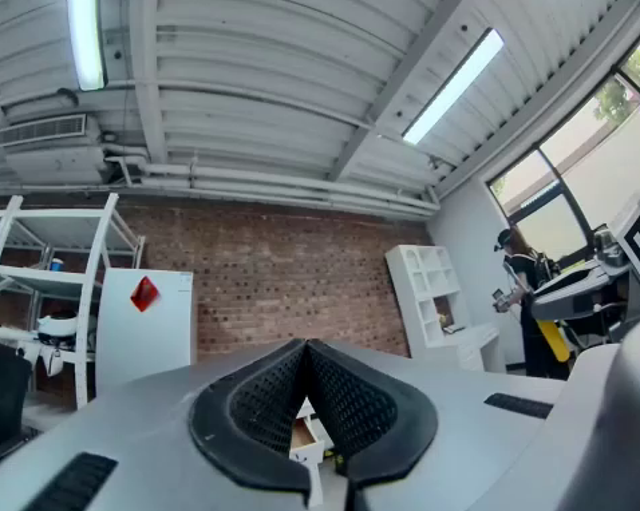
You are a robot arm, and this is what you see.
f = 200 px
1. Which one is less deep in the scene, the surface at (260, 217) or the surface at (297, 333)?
The surface at (297, 333)
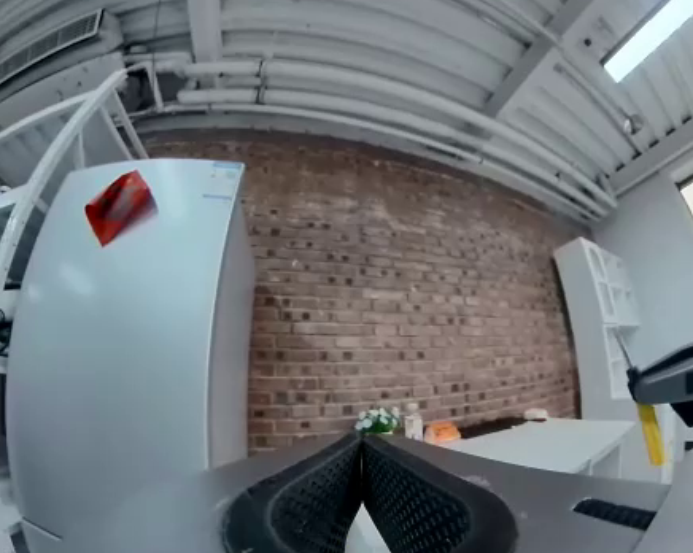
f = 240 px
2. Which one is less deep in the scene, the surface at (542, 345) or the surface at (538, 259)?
The surface at (542, 345)
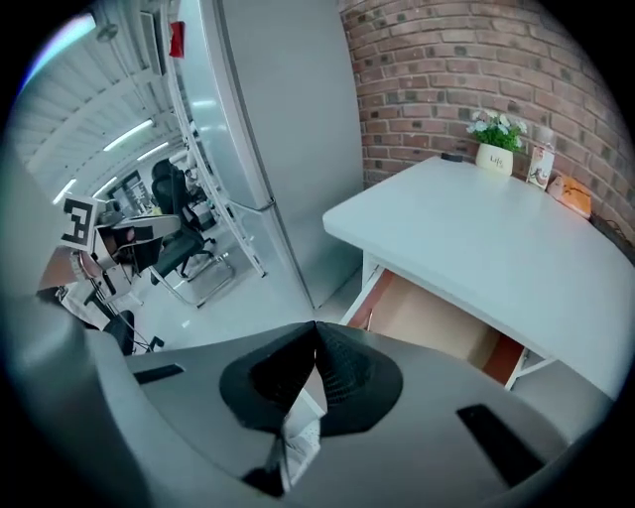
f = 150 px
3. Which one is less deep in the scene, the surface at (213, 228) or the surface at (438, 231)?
The surface at (438, 231)
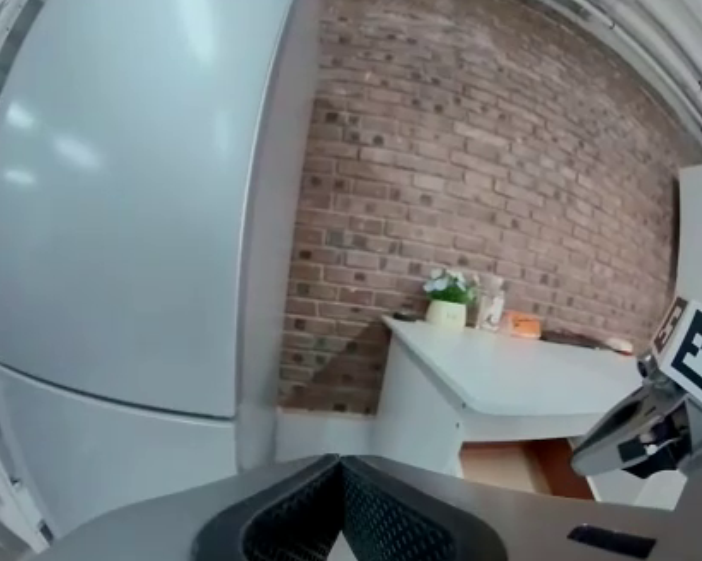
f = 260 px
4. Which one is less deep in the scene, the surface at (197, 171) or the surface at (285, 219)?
The surface at (197, 171)
